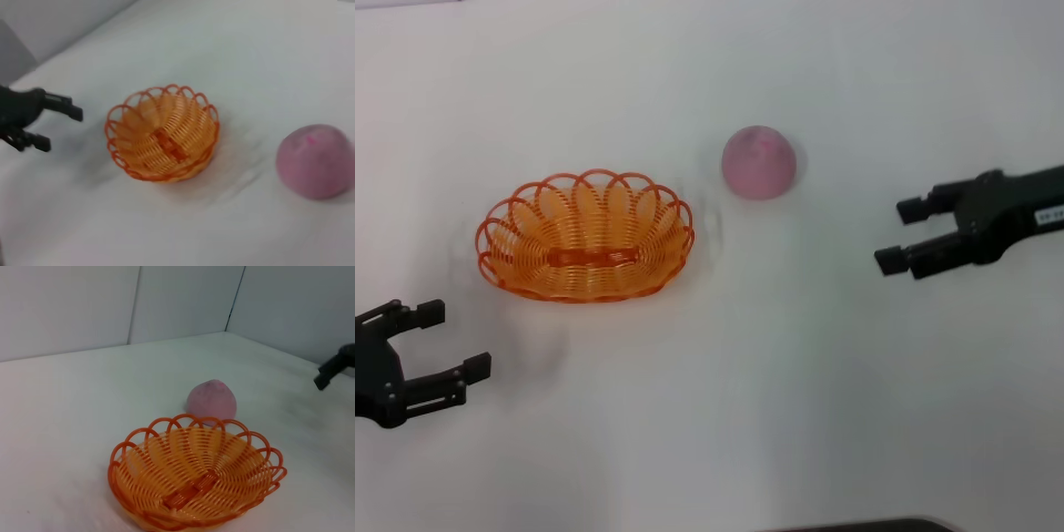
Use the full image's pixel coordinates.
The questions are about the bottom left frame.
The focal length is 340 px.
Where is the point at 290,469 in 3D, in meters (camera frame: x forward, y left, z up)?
(0.378, -0.129, -0.077)

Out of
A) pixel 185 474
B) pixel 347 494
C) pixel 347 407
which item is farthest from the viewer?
pixel 347 407

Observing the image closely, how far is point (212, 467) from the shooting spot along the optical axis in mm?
336

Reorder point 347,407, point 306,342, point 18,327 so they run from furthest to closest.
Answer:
point 306,342
point 347,407
point 18,327

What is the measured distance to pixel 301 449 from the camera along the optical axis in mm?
423

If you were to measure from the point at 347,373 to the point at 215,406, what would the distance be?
518 millimetres

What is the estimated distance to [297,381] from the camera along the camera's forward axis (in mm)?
663

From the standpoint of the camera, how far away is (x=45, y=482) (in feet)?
0.921

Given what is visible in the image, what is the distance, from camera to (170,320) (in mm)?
703

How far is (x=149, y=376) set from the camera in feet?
1.735

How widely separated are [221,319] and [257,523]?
64.8 cm

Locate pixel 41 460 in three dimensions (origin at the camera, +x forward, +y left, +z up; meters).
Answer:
(0.304, 0.118, -0.053)

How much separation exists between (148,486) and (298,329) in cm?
65.9

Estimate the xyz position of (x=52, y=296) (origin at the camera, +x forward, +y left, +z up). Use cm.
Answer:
(47.5, 16.8, 14.6)

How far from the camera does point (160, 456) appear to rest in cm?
31.8

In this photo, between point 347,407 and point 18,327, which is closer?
point 18,327

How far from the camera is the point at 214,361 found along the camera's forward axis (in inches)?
26.08

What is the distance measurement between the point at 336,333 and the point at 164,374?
0.458m

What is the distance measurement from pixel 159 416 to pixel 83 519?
18.7 cm

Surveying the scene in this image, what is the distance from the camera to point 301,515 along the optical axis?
31.3 centimetres

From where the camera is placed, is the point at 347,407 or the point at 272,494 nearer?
the point at 272,494

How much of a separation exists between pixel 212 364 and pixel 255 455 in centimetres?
33.7

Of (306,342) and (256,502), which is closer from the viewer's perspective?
(256,502)
